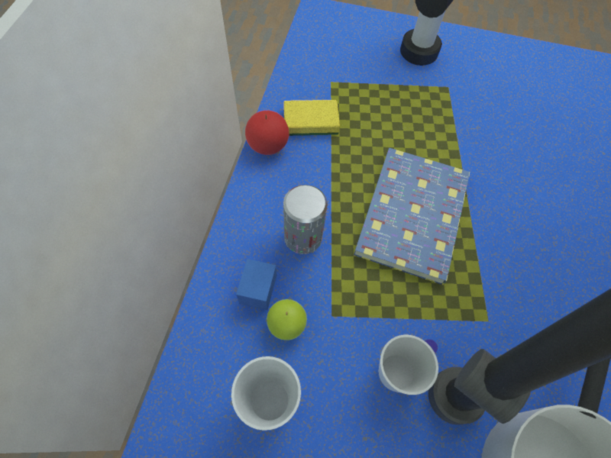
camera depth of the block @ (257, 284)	65.3 cm
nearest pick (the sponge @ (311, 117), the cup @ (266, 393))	the cup
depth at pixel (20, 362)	67.9 cm
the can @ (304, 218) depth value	62.3 cm
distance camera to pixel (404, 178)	78.3 cm
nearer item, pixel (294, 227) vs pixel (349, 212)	pixel (294, 227)
